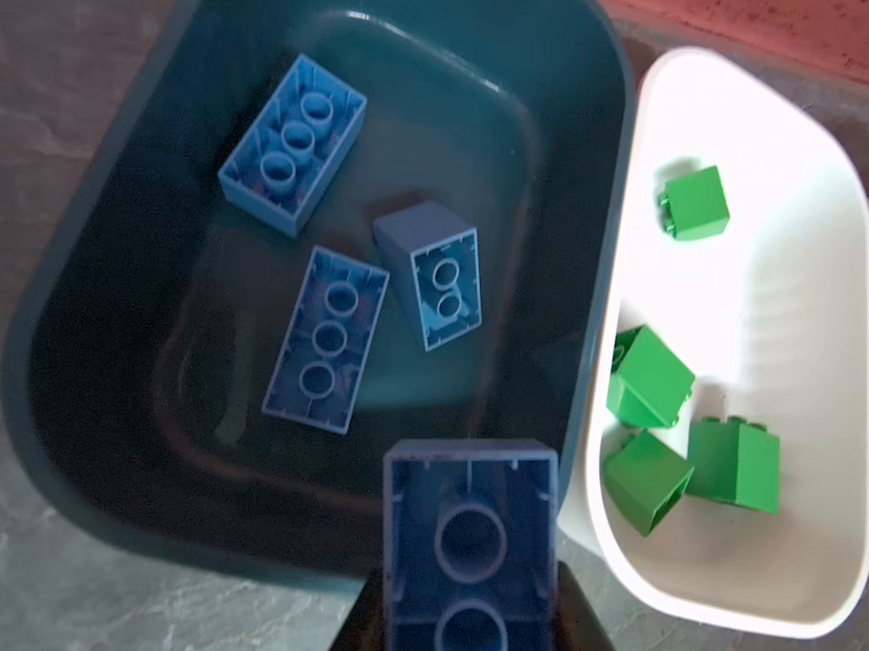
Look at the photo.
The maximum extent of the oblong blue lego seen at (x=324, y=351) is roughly 6 cm.
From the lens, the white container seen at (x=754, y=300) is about 29 cm away.
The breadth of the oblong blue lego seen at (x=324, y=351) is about 3 cm.
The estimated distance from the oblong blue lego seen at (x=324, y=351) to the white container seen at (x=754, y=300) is 27 cm.
